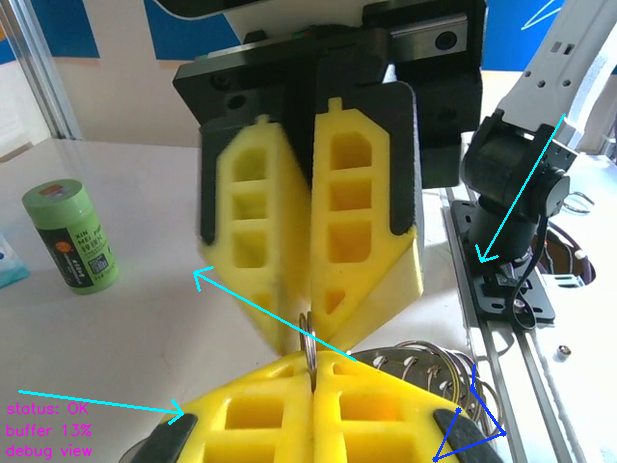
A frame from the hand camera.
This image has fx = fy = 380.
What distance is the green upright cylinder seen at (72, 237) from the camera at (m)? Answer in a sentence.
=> The camera is separated from the green upright cylinder seen at (72, 237) by 0.341 m.
